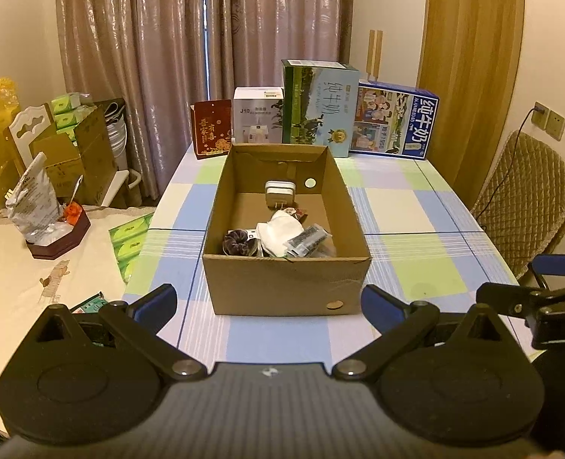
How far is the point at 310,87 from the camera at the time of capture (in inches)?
26.19

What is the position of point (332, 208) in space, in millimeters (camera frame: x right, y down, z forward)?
(98, -42, 552)

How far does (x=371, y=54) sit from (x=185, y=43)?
3.314 feet

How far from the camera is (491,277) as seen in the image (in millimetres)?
477

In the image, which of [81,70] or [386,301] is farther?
[81,70]

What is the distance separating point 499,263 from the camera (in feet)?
1.659

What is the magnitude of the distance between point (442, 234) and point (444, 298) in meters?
0.191

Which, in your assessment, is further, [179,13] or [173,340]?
[179,13]

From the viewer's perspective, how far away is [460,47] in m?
0.670

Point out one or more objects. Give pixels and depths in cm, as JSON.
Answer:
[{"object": "cardboard box", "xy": [284, 286], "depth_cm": 36.5}, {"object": "dark scrunchie", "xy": [239, 241], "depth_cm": 45.5}, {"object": "white charger", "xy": [279, 194], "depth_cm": 58.2}, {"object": "checked tablecloth", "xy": [420, 220], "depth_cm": 61.5}, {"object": "white cloth", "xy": [279, 229], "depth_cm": 50.2}, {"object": "dark packet", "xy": [306, 238], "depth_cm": 46.9}]

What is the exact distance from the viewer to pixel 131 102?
139.1 cm

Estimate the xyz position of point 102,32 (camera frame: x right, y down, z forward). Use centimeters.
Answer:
(-108.4, -119.2, 112.1)

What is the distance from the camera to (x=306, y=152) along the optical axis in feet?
1.930

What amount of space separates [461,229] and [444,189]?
178 millimetres

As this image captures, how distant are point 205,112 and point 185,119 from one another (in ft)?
3.460

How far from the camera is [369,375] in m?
0.058

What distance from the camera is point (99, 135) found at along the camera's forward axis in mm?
1113

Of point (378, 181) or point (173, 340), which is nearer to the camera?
point (173, 340)
